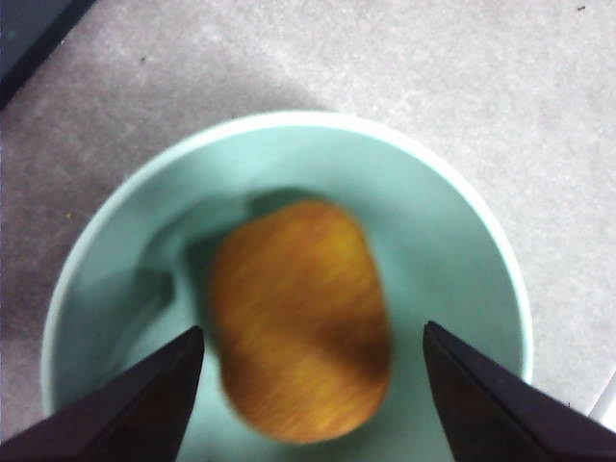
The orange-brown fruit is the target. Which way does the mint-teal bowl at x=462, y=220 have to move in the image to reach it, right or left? Left
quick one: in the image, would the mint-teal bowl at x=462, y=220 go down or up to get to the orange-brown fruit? Down
